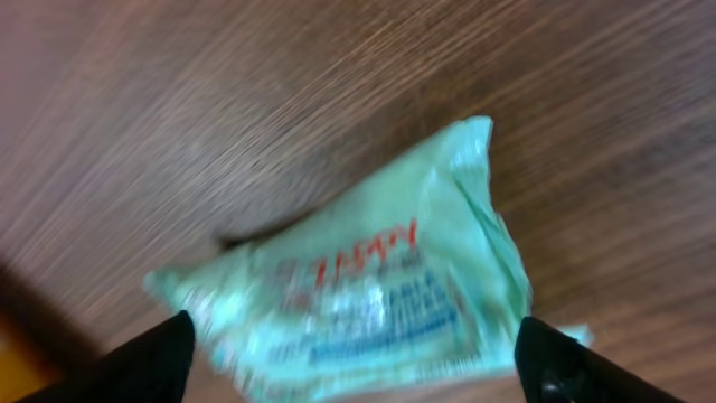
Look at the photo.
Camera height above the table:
11.7 centimetres
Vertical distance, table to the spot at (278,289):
2.1 centimetres
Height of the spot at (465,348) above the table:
1.9 centimetres
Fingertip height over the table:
4.2 centimetres
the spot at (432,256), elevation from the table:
1.5 centimetres
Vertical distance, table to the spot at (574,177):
0.0 centimetres
